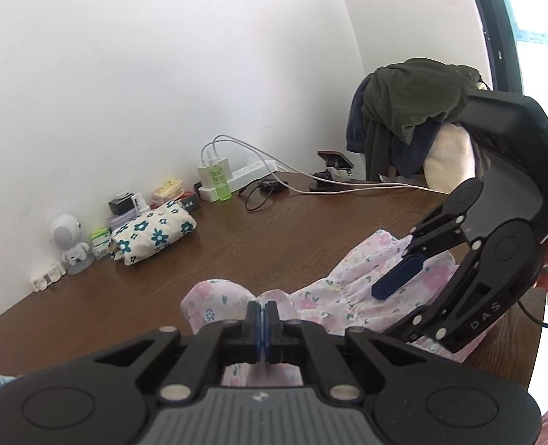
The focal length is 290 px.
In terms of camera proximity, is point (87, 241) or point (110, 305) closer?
point (110, 305)

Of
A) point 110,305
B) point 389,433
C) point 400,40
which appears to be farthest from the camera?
point 400,40

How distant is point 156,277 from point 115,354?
1.316 ft

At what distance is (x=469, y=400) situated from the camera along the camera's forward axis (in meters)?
0.05

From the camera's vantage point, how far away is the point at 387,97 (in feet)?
2.37

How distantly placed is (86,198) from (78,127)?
0.18 metres

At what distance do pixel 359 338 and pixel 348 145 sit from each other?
985 millimetres

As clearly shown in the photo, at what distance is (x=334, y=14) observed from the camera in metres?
1.00

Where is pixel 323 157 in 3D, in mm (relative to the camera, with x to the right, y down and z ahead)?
(113, -149, 637)

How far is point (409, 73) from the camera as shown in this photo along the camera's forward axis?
69.3 centimetres

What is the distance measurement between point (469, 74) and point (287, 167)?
68.4 centimetres

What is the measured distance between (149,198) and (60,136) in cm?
29.2

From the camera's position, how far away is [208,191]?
694 millimetres

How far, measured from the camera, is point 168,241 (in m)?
0.51

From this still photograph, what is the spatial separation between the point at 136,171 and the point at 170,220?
25.8 cm

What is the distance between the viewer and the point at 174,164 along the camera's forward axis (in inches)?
28.78

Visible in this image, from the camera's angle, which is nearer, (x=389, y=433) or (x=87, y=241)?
(x=389, y=433)

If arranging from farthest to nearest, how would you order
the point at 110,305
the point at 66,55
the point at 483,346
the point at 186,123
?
the point at 186,123
the point at 66,55
the point at 110,305
the point at 483,346

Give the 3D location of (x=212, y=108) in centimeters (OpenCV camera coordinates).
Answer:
(-17.1, -32.9, 76.7)

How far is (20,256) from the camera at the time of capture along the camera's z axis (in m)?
0.49

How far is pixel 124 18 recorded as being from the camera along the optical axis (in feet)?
1.77

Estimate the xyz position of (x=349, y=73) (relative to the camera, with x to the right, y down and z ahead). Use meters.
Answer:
(0.331, -0.654, 1.108)

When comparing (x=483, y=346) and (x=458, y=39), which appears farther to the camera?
(x=458, y=39)
